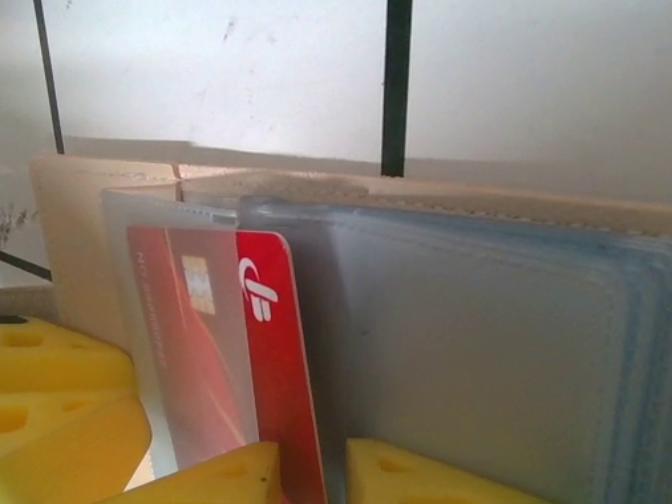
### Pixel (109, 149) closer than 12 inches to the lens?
yes

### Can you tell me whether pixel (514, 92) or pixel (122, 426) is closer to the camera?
pixel (514, 92)

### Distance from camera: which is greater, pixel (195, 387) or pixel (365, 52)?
pixel (195, 387)

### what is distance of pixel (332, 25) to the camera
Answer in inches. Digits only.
3.2

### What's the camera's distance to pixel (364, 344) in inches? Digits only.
3.2

